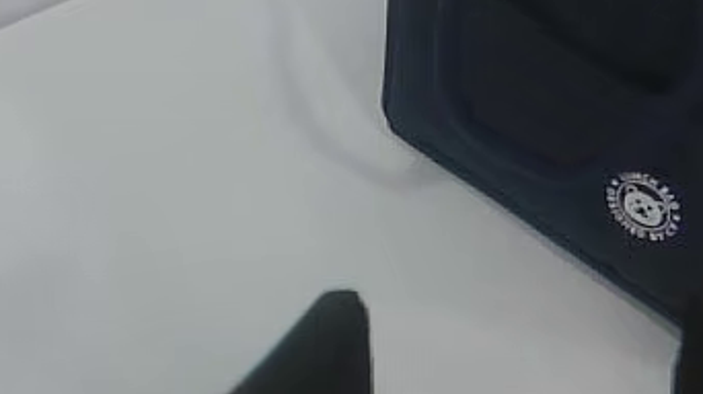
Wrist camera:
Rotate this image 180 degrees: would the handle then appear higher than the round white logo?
no
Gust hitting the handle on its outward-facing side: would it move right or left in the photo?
left
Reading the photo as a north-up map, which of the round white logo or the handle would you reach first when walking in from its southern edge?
the round white logo
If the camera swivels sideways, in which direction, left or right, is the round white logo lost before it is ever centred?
left
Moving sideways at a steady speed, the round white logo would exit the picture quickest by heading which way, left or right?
right
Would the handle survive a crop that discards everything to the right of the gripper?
no
